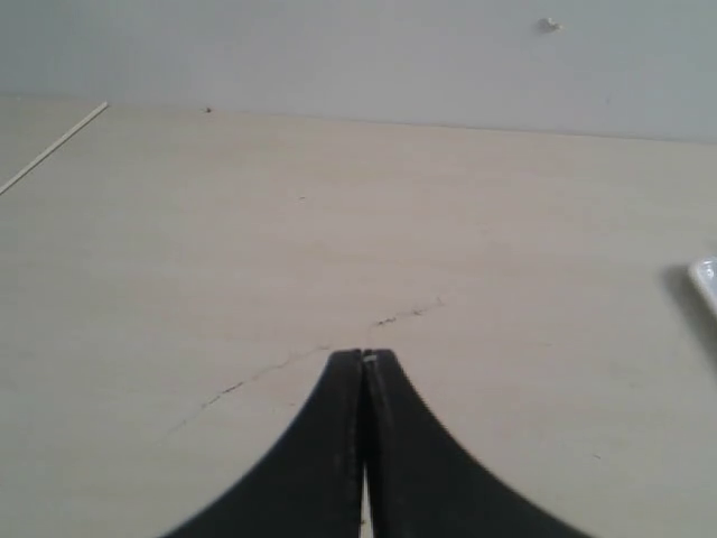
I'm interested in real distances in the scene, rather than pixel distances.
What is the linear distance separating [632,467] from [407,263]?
0.204m

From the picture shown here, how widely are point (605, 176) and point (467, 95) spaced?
18.1 centimetres

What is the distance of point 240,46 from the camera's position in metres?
0.615

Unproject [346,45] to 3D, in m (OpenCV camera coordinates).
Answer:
(-0.011, -0.222, 0.619)

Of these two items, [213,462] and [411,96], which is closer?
[213,462]

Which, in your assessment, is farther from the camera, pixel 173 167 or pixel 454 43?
pixel 454 43

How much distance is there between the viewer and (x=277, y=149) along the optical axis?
59.3cm

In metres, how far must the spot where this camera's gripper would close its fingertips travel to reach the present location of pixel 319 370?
0.229

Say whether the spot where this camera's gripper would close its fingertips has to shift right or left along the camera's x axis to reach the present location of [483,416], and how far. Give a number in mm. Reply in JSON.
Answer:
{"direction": "right", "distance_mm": 72}

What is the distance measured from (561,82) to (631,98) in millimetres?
82

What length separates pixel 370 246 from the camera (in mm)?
454

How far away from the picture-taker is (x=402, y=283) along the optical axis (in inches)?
16.39

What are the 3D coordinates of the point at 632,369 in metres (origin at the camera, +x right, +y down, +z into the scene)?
(0.175, 0.080, 0.354)

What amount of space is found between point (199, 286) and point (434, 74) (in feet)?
1.260

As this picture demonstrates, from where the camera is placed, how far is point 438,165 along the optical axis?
1.898 ft

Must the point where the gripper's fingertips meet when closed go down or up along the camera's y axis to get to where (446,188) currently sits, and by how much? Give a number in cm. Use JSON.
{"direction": "up", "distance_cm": 8.6}

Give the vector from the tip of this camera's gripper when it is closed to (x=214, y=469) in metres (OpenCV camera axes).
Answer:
(-0.075, 0.085, 0.168)

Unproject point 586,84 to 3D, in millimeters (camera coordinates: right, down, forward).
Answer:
(260, -181, 631)

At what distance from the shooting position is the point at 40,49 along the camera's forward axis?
0.630 metres

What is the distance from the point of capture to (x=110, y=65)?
63.7cm

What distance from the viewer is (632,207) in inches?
20.55

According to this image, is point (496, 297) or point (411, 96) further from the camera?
point (411, 96)

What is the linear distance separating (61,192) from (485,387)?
0.406m

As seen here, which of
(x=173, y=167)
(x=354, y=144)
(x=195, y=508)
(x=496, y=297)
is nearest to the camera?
(x=195, y=508)

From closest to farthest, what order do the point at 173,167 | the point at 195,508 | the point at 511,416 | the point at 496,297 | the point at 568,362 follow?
the point at 195,508
the point at 511,416
the point at 568,362
the point at 496,297
the point at 173,167

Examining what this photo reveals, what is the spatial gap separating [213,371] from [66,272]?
15.6 centimetres

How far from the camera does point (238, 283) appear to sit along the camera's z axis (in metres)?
0.409
